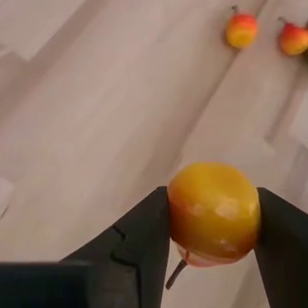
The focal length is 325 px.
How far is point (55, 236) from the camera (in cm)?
23.2
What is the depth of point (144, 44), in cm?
28.8
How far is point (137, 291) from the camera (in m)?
0.060
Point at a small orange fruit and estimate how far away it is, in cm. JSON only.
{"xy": [214, 211], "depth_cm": 8.6}
